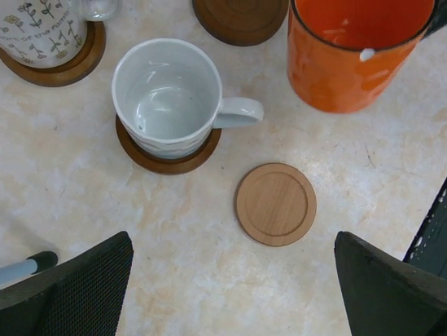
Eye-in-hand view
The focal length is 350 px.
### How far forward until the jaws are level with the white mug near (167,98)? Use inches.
roughly 9.2 inches

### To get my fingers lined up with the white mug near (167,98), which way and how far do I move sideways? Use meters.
0.069 meters left

